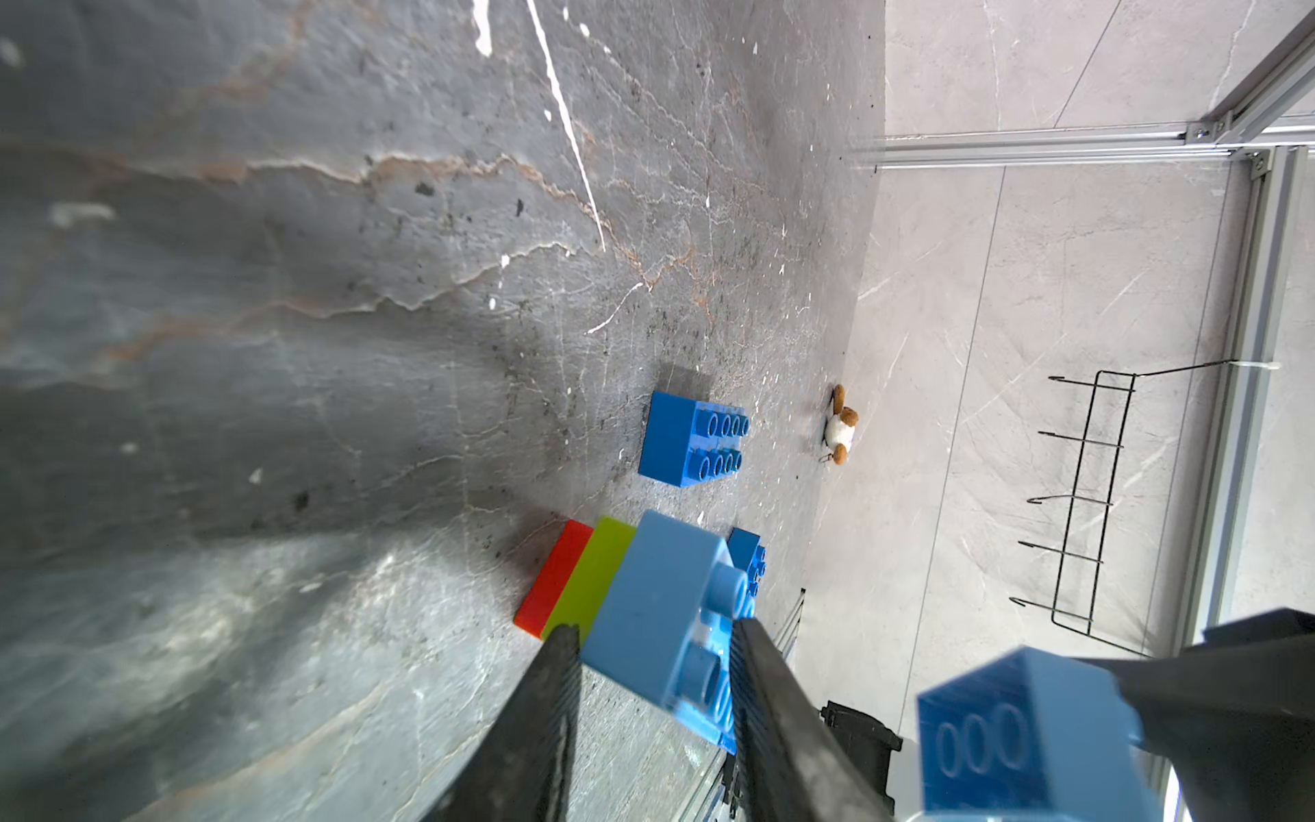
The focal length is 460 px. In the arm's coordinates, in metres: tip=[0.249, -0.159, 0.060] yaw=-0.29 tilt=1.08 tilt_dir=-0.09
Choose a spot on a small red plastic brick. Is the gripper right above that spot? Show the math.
Small red plastic brick: at (572, 529)
Spot straight below the gripper: (655, 653)
Offset right in the image ≈ 0.031 m, ignoring height (the point only appears left of the landing spot because of the viewpoint)
Offset up in the image ≈ -0.003 m
Image right, in the arm's axes = (cos(yaw), sin(yaw)) = (cos(-0.29), sin(-0.29)) = (0.958, -0.286)
Image up, in the arm's axes = (-sin(yaw), cos(yaw)) = (0.286, 0.958)
Move = offset right × image right + offset up × image up = 0.031 × (0.958, -0.286) + (-0.003) × (0.286, 0.958) = (0.029, -0.012) m
Goal = tip + move = (0.249, -0.159) + (0.029, -0.012) = (0.278, -0.171) m
Length of the move = √(0.029² + (-0.012)²) = 0.031 m
Lined up (within 0.02 m)? 0.031 ≥ 0.02, so no
